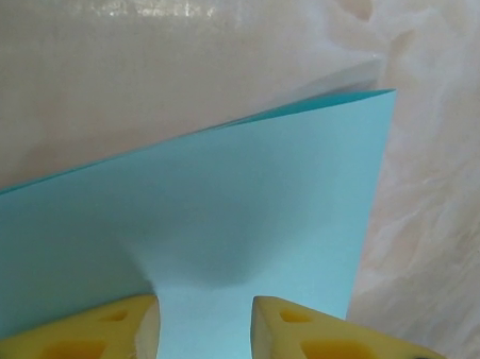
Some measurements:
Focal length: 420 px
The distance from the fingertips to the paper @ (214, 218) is 2.3 centimeters.
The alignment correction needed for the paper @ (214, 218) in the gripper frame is 0.2 centimeters to the right and 2.2 centimeters up.
